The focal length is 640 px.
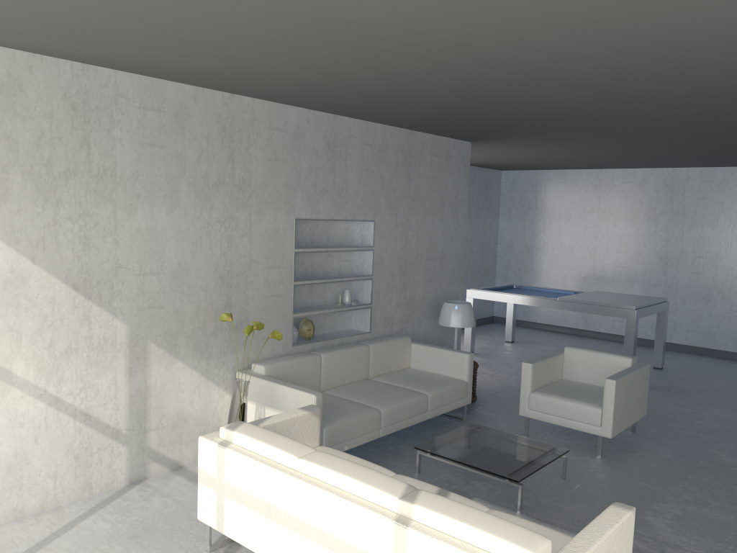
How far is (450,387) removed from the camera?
5.15 m

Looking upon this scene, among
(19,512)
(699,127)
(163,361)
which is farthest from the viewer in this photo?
(699,127)

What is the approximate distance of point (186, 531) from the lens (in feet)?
11.3

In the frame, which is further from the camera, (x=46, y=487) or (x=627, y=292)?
(x=627, y=292)

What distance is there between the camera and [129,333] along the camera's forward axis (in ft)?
12.8

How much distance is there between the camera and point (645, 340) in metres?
9.02

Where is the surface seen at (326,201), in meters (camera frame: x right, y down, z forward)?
(-0.33, -0.60, 5.06)

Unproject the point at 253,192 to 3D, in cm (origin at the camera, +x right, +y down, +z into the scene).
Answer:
(-81, -59, 451)

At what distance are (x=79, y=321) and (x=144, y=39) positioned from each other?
64.5 inches

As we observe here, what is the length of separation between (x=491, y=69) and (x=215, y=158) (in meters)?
1.92

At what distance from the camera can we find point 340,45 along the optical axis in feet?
9.64

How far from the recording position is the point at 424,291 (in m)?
6.19

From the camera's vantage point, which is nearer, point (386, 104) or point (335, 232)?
point (386, 104)

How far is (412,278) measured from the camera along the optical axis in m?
6.03

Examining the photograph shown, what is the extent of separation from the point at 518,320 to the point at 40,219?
26.6 ft

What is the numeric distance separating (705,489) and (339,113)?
3.72m

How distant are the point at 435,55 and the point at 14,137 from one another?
219 cm

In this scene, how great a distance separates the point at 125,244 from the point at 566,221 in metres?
7.40

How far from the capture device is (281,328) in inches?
190

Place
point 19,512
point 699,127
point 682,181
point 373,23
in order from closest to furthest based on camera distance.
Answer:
1. point 373,23
2. point 19,512
3. point 699,127
4. point 682,181

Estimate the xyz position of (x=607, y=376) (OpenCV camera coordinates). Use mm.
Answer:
(1964, 820, 5253)

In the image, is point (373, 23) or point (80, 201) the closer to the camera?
point (373, 23)

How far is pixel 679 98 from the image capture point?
12.7ft
